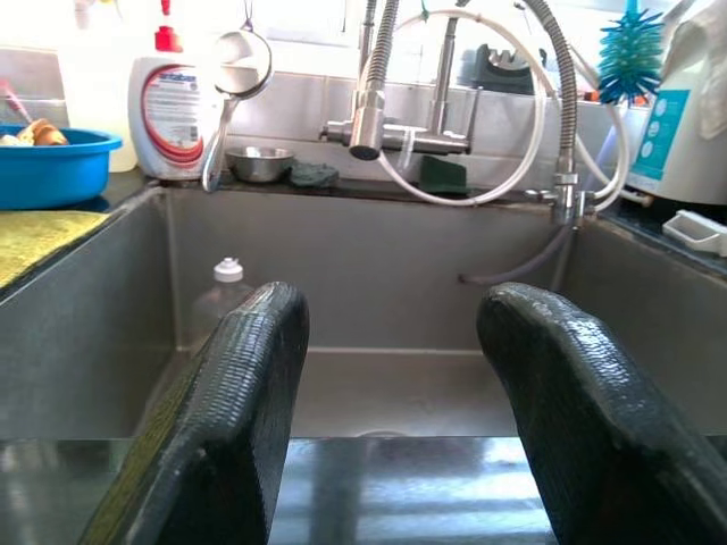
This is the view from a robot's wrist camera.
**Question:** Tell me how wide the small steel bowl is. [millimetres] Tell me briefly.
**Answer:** Probably around 76 mm.

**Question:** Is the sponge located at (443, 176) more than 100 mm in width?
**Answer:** no

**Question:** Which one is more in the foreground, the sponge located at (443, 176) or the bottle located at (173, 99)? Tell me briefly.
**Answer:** The bottle.

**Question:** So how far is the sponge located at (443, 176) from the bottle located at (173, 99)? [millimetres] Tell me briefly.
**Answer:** About 332 mm.

